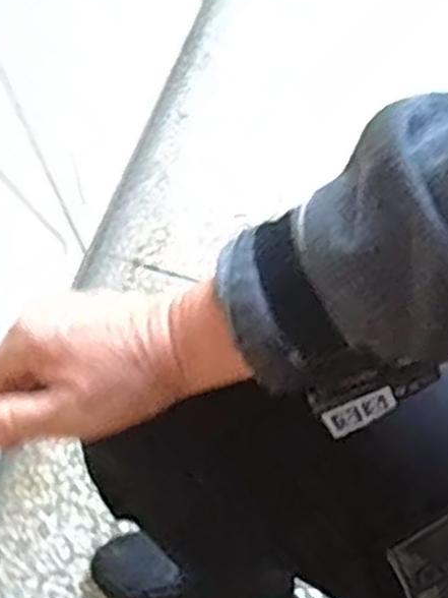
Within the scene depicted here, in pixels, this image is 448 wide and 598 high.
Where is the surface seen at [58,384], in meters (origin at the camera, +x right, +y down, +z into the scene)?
(-0.081, 0.043, 0.385)

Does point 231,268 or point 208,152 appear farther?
point 208,152

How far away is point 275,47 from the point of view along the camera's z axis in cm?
127.3

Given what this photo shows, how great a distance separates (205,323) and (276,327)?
1.71 inches

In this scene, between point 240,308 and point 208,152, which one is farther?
point 208,152

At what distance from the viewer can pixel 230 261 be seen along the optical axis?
1.193 ft

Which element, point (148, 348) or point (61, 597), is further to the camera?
point (61, 597)

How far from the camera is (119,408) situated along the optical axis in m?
0.386

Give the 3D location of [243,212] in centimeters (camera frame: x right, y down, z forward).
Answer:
(2.7, -11.8, 109.6)

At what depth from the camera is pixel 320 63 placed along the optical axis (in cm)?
124.8

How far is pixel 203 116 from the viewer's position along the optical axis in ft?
3.917

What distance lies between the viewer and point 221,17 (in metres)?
1.294

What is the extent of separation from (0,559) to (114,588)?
15.3cm

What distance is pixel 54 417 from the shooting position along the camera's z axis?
1.250 ft

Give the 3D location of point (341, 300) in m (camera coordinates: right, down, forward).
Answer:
(0.050, 0.001, 0.332)

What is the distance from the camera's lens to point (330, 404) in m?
0.405

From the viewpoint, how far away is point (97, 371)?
37.7 cm

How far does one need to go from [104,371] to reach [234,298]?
0.075 meters

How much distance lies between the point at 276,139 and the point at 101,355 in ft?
2.734

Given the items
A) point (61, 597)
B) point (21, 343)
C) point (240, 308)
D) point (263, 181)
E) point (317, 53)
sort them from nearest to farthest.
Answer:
point (240, 308) → point (21, 343) → point (61, 597) → point (263, 181) → point (317, 53)

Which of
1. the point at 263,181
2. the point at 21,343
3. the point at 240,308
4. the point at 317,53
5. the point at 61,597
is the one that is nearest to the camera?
the point at 240,308

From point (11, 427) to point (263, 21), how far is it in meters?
1.063

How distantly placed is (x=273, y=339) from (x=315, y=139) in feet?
2.735
